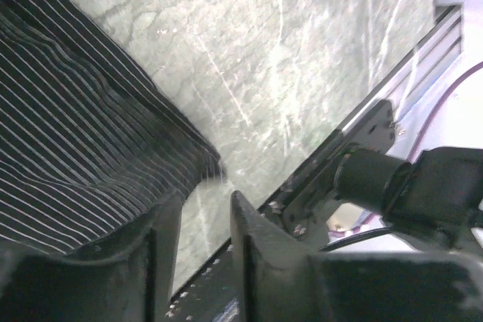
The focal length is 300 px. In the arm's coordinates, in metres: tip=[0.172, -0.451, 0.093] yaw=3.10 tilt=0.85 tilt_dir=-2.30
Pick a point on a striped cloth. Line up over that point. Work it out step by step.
Striped cloth: at (63, 145)
Where the gripper would land: (146, 161)
Error right in the image ≈ -0.052 m
Error up in the image ≈ 0.017 m
Image right, in the arm's axes = (cos(yaw), sin(yaw)) = (cos(3.10), sin(3.10)) = (-0.999, 0.042)
Image up, in the arm's axes = (-sin(yaw), cos(yaw)) = (-0.042, -0.999)
Move = error right × image right + error up × image up = -0.052 × (-0.999, 0.042) + 0.017 × (-0.042, -0.999) = (0.051, -0.019) m
New position = tip + move = (0.172, -0.451) + (0.051, -0.019) = (0.223, -0.470) m
Length of the move = √(0.051² + (-0.019)²) = 0.054 m
Already lined up (within 0.02 m)? 0.054 ≥ 0.02, so no
